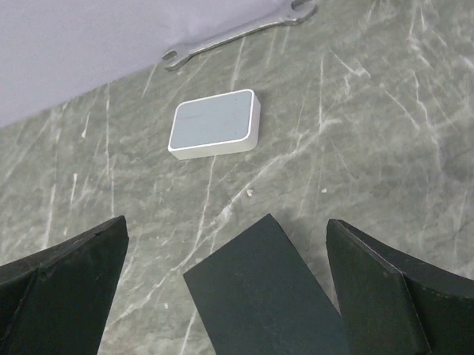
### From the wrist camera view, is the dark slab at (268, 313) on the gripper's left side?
No.

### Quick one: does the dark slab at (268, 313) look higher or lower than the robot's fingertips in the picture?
In the picture, the dark slab at (268, 313) appears lower than the robot's fingertips.

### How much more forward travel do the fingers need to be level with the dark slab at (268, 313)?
It's 15 mm.

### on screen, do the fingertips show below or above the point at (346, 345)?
The fingertips appear above the point at (346, 345) in the photo.

